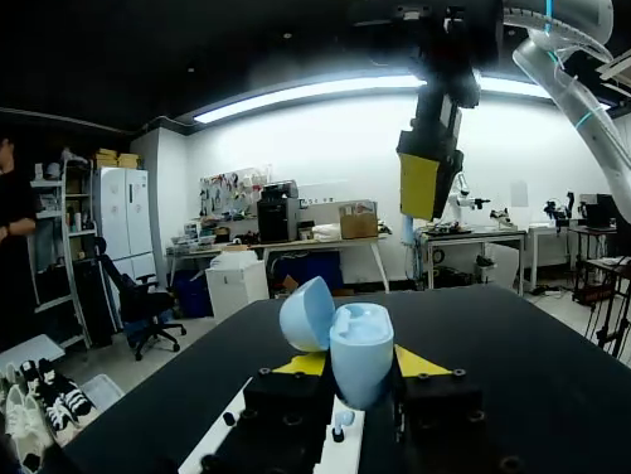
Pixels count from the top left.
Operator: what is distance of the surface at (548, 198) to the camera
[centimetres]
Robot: I'd say 237.7 centimetres.
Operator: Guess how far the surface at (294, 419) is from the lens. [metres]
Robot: 0.067 metres, roughly.
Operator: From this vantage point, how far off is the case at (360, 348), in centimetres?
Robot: 8.6 centimetres.
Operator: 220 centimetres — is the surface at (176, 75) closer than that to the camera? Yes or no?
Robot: No
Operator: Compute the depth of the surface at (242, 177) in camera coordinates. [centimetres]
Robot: Somewhere near 343.2 centimetres.
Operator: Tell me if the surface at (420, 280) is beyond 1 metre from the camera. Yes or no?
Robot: Yes
